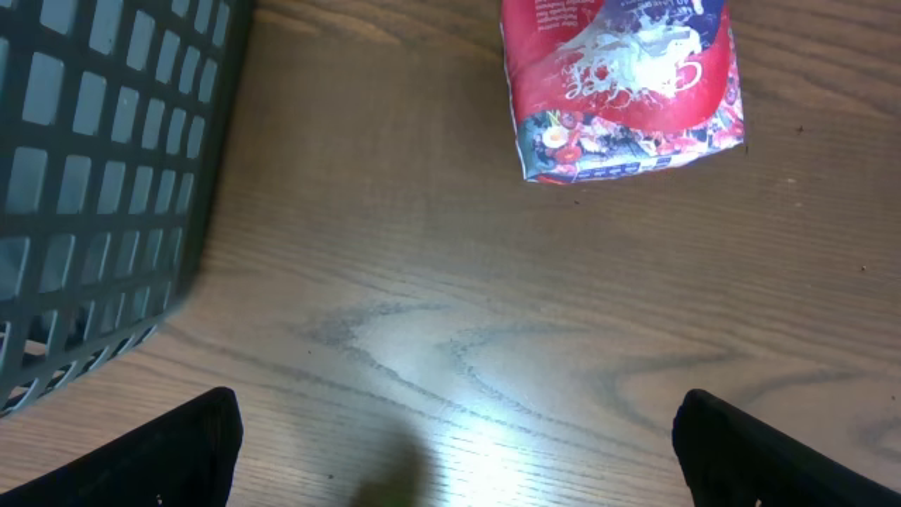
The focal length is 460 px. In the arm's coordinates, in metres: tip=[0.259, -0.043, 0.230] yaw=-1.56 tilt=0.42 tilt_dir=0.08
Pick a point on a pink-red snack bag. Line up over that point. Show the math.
Pink-red snack bag: at (624, 68)
Spot straight below the gripper: (462, 288)
Offset right in the picture ≈ 0.092 m
Offset up in the picture ≈ 0.135 m
Picture right, in the arm's axes = (cos(yaw), sin(yaw)) = (cos(-1.56), sin(-1.56)) = (0.011, -1.000)
Picture up, in the arm's axes = (-sin(yaw), cos(yaw)) = (1.000, 0.011)
Move = offset right × picture right + offset up × picture up = 0.092 × (0.011, -1.000) + 0.135 × (1.000, 0.011) = (0.136, -0.091) m
Target = tip + move = (0.259, -0.043) + (0.136, -0.091) = (0.395, -0.134) m
Length of the move = √(0.136² + (-0.091)²) = 0.164 m
Lined up before the move (within 0.02 m)? 0.164 ≥ 0.02, so no
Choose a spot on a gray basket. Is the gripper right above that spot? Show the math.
Gray basket: at (120, 68)
Spot straight below the gripper: (462, 288)
Offset right in the picture ≈ -0.159 m
Offset up in the picture ≈ 0.115 m
Picture right, in the arm's axes = (cos(yaw), sin(yaw)) = (cos(-1.56), sin(-1.56)) = (0.011, -1.000)
Picture up, in the arm's axes = (-sin(yaw), cos(yaw)) = (1.000, 0.011)
Move = offset right × picture right + offset up × picture up = -0.159 × (0.011, -1.000) + 0.115 × (1.000, 0.011) = (0.113, 0.160) m
Target = tip + move = (0.259, -0.043) + (0.113, 0.160) = (0.372, 0.117) m
Length of the move = √(0.113² + 0.160²) = 0.196 m
Lined up (within 0.02 m)? 0.196 ≥ 0.02, so no
